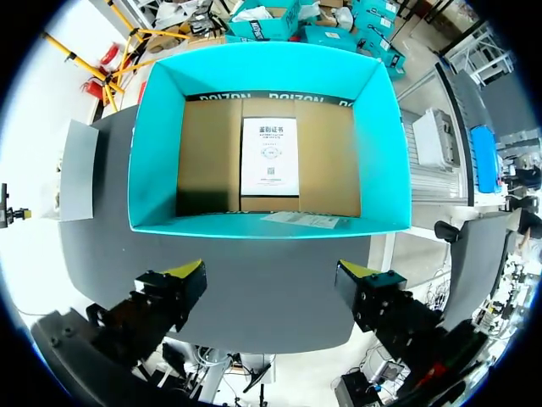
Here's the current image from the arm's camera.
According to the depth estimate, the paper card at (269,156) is 34.5 cm from the camera.
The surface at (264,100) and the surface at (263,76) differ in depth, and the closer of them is the surface at (263,76).
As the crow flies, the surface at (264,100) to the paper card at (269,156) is 12.9 cm.
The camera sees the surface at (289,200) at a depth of 34.8 cm.
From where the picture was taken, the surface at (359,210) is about 34.7 cm away.
